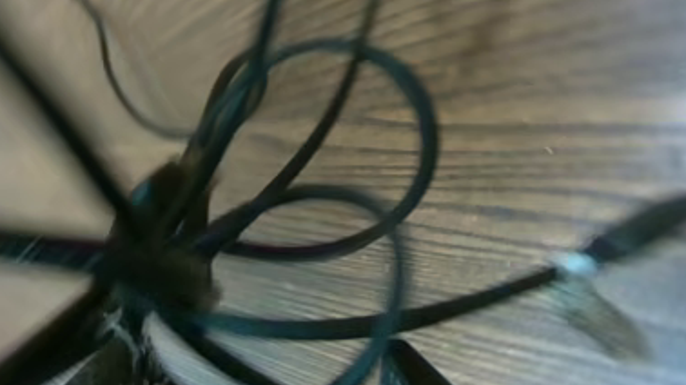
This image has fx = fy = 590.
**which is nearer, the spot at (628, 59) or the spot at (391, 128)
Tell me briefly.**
That's the spot at (628, 59).

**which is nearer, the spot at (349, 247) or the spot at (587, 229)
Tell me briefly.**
That's the spot at (587, 229).

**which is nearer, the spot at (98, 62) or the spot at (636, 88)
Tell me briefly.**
That's the spot at (636, 88).

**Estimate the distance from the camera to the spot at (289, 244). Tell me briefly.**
I'd estimate 29.8 cm.

